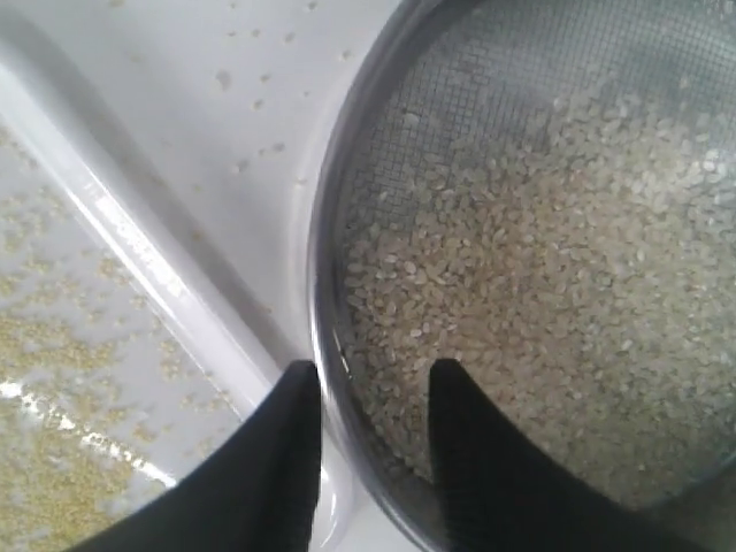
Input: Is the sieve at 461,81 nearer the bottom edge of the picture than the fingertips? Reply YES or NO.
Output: NO
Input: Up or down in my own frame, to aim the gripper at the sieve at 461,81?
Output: up
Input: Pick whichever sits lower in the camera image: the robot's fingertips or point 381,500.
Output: point 381,500
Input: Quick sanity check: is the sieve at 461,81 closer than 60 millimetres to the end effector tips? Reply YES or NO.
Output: NO
